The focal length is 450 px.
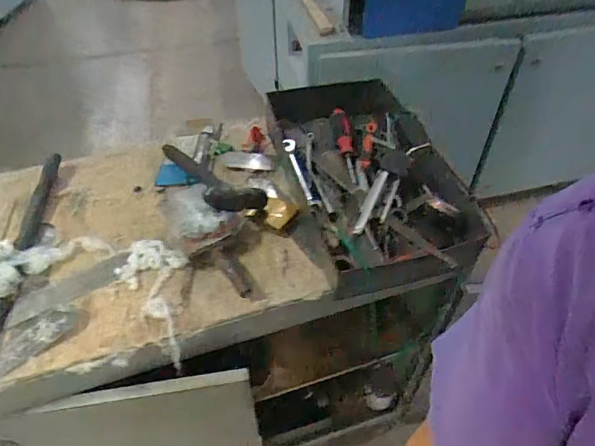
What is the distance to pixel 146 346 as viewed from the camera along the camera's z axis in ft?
1.960

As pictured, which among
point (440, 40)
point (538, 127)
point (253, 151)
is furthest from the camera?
point (538, 127)

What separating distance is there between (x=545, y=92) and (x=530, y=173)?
1.171 ft

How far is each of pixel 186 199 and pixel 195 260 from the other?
10.4cm

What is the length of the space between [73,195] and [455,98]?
4.364 ft

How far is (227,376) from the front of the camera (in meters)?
0.647

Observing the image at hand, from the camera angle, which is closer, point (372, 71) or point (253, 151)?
point (253, 151)

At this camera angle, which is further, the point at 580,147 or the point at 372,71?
the point at 580,147

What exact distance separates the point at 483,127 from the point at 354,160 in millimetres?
1151

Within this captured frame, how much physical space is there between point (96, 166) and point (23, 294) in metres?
0.303

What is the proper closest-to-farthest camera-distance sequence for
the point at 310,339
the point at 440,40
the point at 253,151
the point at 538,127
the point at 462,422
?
1. the point at 462,422
2. the point at 253,151
3. the point at 310,339
4. the point at 440,40
5. the point at 538,127

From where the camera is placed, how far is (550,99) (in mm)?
1684

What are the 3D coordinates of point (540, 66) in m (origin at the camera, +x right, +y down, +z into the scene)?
(0.828, -0.535, 1.568)

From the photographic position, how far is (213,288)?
25.89 inches

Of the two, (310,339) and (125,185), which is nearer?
(125,185)

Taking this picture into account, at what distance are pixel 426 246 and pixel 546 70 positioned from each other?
1.296 meters

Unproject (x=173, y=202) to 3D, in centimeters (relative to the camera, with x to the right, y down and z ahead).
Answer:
(-19.8, -3.2, 71.7)

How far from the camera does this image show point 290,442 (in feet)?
3.756

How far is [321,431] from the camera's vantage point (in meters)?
1.157

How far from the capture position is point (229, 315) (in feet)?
2.061

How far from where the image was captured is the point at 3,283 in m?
0.641

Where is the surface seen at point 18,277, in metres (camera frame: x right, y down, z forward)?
(-0.411, 0.080, 0.653)

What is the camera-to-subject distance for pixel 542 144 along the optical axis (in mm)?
1797
